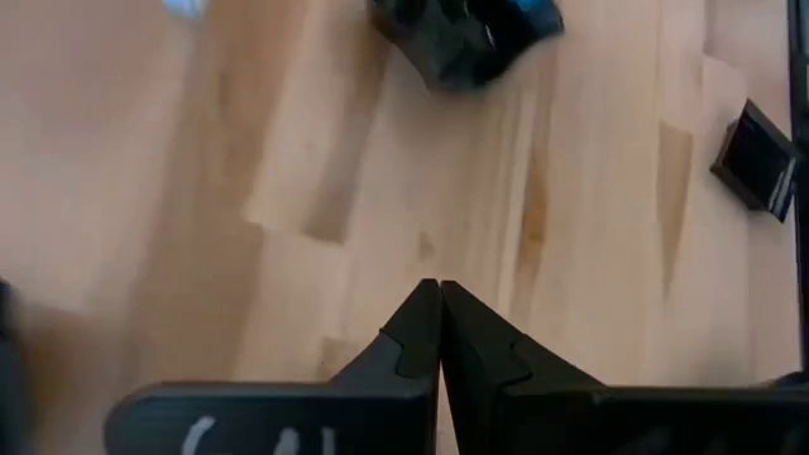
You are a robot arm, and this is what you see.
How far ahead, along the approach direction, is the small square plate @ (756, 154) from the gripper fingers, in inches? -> 7.2 inches
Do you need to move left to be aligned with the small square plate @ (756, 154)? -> no
